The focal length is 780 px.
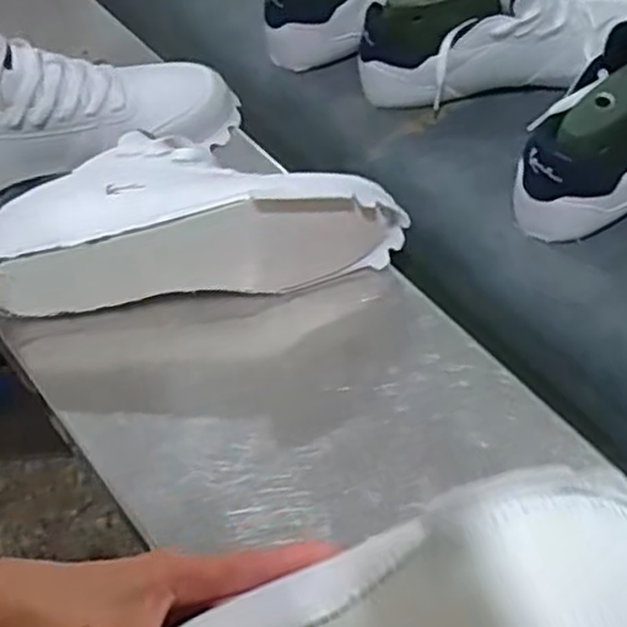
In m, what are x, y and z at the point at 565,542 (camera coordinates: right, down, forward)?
(0.098, 0.089, 0.306)

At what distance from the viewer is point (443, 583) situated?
0.305m

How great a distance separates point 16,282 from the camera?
507 mm

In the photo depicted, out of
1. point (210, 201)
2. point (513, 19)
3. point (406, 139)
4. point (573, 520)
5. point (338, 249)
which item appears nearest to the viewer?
point (573, 520)

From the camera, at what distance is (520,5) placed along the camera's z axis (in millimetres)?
596

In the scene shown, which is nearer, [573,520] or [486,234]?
[573,520]

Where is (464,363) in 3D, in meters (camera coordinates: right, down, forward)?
(0.099, 0.033, 0.509)

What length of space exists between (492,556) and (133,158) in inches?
14.08

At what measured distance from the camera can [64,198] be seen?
20.12 inches

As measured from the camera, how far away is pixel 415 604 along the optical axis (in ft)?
1.005

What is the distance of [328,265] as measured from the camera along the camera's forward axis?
535 mm

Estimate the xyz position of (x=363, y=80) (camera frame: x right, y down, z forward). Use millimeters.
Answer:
(44, -205, 671)

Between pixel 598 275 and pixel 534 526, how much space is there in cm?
31.6

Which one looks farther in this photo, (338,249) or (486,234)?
(486,234)

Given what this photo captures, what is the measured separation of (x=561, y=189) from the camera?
1.794 ft

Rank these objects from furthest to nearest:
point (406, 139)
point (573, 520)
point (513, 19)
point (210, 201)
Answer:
point (406, 139)
point (513, 19)
point (210, 201)
point (573, 520)

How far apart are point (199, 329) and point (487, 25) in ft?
1.085

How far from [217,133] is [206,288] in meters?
0.152

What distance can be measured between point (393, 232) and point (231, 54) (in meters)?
0.302

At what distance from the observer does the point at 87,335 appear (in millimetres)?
567

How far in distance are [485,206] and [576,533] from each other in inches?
14.42

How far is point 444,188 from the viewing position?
649 millimetres
